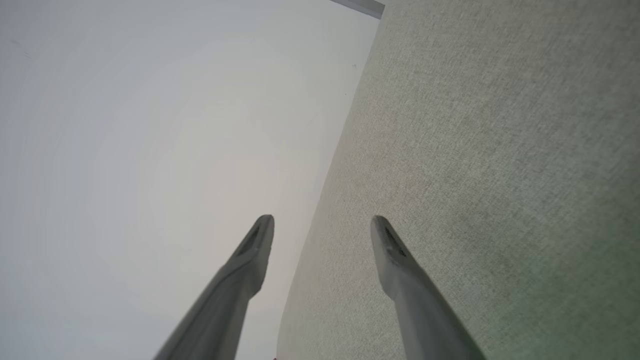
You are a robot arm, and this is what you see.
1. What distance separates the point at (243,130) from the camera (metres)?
About 0.613 metres
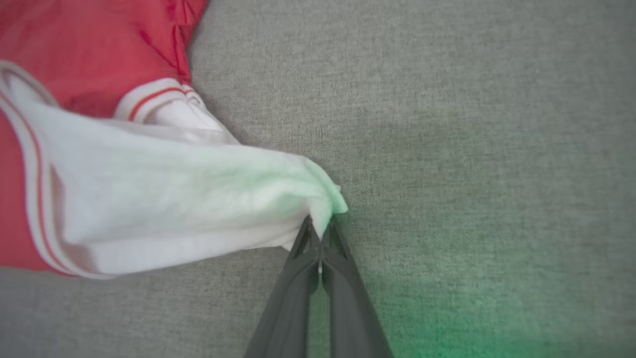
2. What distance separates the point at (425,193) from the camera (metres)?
About 0.089 metres
